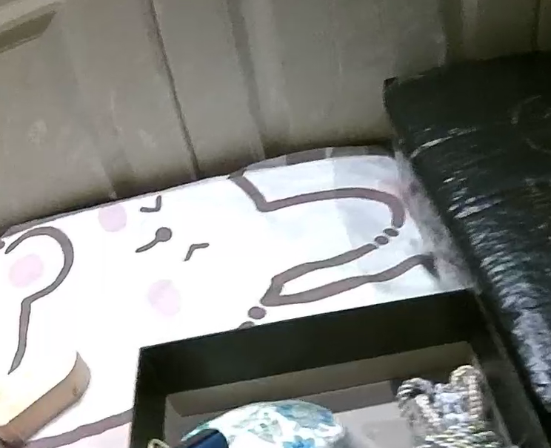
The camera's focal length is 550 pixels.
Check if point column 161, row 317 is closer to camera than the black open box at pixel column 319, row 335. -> nope
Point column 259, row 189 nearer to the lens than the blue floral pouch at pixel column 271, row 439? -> nope
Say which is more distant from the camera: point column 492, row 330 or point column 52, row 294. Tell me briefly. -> Looks like point column 52, row 294.
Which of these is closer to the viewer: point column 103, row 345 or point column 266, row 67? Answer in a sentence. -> Point column 103, row 345 is closer to the camera.
